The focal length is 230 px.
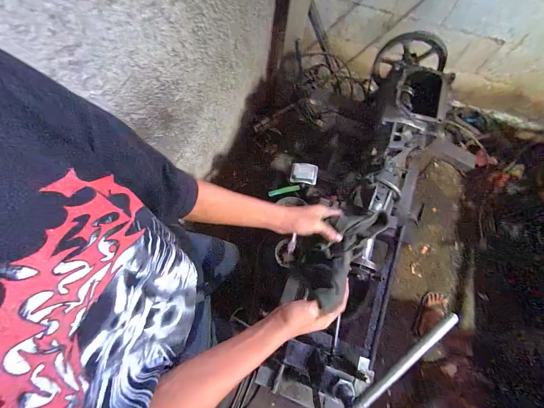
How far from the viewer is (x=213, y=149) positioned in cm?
125.2

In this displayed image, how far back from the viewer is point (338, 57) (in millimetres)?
1538

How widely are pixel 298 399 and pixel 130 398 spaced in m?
0.446

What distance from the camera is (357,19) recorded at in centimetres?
133.6

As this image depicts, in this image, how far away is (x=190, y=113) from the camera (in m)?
0.952

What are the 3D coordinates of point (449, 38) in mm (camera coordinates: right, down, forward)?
(951, -887, 1230)

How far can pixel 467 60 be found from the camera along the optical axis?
131.9 cm

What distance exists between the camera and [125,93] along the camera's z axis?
0.641 metres

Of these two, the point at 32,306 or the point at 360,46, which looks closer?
the point at 32,306

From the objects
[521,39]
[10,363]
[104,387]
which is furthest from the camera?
[521,39]

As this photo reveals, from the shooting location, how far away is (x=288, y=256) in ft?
2.314

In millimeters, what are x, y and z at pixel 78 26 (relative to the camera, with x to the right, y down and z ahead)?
(-404, -372, 481)

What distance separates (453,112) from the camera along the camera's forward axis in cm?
151.3

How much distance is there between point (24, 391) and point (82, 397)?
65mm

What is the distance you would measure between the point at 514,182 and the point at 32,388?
207.7 cm

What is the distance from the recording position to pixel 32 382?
170mm

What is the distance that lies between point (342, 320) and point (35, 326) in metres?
0.704

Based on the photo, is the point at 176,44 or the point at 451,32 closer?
the point at 176,44

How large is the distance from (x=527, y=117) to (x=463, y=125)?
400 millimetres

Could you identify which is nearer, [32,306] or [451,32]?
[32,306]

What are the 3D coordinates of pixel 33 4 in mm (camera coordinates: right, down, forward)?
(-426, -357, 410)

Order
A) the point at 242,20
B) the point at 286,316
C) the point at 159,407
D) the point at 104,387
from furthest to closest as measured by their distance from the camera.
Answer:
the point at 242,20 → the point at 286,316 → the point at 159,407 → the point at 104,387

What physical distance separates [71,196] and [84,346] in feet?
0.479
